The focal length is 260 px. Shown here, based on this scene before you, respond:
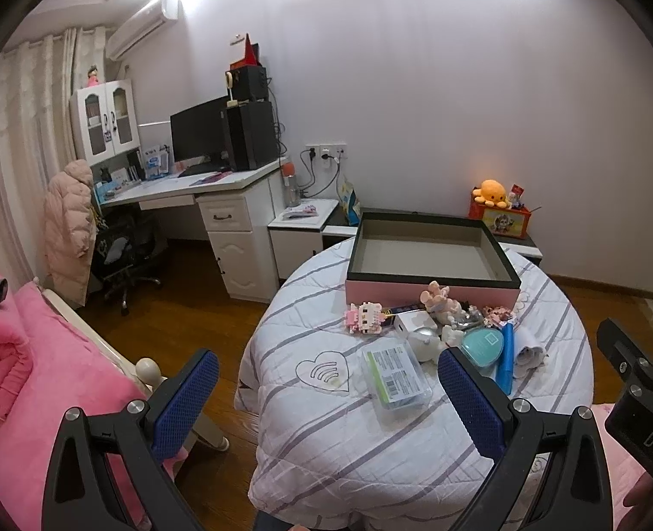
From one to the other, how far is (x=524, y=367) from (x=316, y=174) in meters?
1.489

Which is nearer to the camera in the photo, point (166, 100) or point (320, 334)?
point (320, 334)

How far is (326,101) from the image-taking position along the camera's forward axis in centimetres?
128.9

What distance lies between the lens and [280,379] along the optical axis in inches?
11.88

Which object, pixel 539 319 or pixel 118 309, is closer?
pixel 539 319

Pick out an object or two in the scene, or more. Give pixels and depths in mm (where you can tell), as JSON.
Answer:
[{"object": "round table", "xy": [341, 455], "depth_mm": 217}, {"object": "clear plastic box", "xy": [397, 377]}, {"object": "plush toy", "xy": [438, 298], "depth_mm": 329}, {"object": "teal case", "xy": [483, 347], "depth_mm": 278}]

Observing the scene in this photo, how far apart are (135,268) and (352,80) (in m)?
1.861

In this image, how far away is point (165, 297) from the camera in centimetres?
162.6

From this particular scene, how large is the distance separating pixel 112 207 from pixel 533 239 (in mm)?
3077

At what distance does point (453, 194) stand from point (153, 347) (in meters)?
1.940

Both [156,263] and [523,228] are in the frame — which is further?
[156,263]

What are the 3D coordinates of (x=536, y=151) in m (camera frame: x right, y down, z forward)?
(1.208, -0.666, 1.057)

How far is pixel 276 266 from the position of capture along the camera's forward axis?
5.000ft

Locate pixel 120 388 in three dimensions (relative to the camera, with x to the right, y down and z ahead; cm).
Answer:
(-46.5, 27.1, 41.2)

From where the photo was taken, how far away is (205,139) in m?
1.415

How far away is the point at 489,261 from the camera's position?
18.02 inches

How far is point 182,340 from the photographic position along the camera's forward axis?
4.209ft

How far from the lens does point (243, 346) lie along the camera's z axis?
1242mm
